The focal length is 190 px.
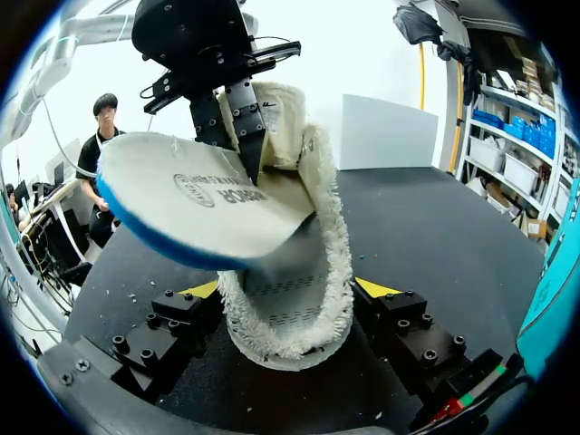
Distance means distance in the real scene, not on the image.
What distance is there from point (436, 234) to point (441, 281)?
0.243 ft

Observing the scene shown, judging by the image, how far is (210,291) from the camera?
8.7cm

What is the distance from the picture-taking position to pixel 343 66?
3.996 feet

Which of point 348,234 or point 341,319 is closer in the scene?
point 341,319

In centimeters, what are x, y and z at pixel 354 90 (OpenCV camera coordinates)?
(55.7, -108.8, 134.4)

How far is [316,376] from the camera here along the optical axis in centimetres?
7.7

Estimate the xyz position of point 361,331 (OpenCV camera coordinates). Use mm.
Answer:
(45, 74, 100)

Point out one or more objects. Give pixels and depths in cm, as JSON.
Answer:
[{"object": "shoe", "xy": [326, 236], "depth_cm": 9.9}]

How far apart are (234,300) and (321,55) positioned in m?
1.735

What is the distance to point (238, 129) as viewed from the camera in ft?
0.387

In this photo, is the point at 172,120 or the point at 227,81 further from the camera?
the point at 172,120

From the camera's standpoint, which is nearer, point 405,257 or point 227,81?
point 227,81

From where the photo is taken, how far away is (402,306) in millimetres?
63

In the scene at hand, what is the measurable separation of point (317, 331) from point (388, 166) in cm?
37.9

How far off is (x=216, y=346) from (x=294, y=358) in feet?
0.172

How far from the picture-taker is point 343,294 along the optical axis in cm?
8.4

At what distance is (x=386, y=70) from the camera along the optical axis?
124.1 centimetres

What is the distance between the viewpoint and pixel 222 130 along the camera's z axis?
0.396ft
